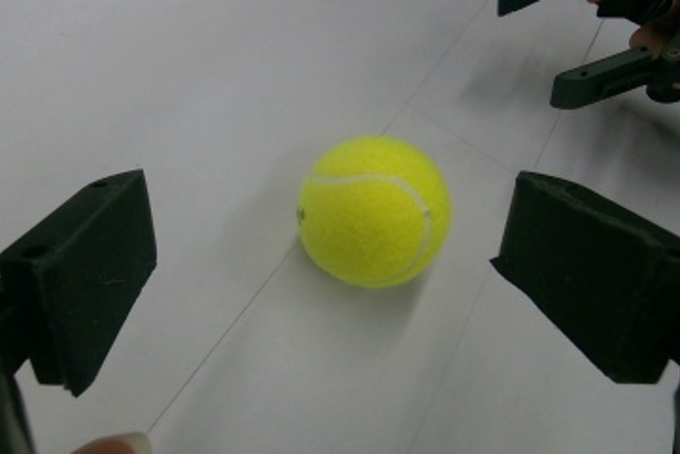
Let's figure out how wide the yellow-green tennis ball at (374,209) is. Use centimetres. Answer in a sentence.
My estimate is 6.2 cm.

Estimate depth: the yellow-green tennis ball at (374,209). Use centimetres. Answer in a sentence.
Its depth is about 15.3 cm.

